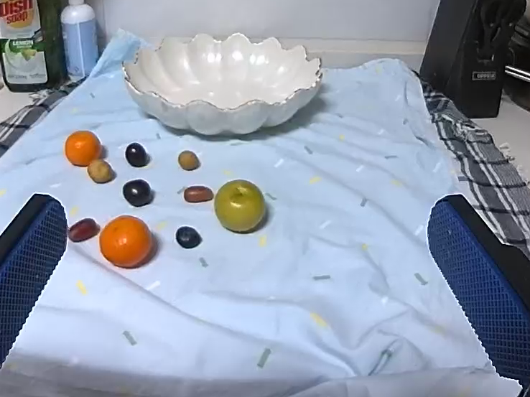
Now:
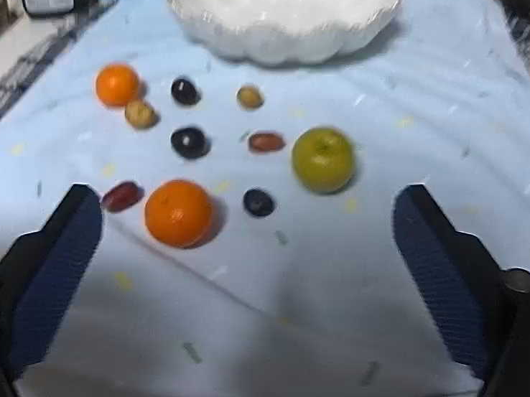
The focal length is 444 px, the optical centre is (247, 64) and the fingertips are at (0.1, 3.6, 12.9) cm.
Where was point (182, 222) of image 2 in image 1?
[126, 246]
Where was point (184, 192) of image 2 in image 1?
[130, 224]
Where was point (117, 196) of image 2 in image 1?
[79, 229]
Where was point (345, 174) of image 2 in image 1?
[256, 216]
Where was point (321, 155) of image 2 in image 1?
[236, 200]
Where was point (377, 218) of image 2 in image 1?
[281, 250]
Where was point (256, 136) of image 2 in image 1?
[190, 189]
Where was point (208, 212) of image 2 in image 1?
[147, 240]
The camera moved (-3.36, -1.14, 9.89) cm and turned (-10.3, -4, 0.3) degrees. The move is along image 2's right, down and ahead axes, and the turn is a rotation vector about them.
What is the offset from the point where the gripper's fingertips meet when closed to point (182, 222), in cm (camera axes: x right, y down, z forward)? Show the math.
In image 1: (126, 246)
Lens distortion: too large to triangulate
Estimated depth ≈ 26.5 cm
Right of the camera ≈ -4.1 cm
Down from the camera ≈ 9.9 cm
Offset = (right, down, depth) − fingertips = (-4.1, 9.9, 26.5) − (0.1, 3.6, 12.9) = (-4.2, 6.3, 13.6) cm
Would the fingertips close on that exact spot? no
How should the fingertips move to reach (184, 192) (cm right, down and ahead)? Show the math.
In image 1: (130, 224)
Lens distortion: too large to triangulate
Estimated depth ≈ 27.6 cm
Right of the camera ≈ -4.0 cm
Down from the camera ≈ 8.2 cm
Offset = (right, down, depth) − fingertips = (-4.0, 8.2, 27.6) − (0.1, 3.6, 12.9) = (-4.1, 4.6, 14.7) cm
Would the fingertips close on that exact spot? no
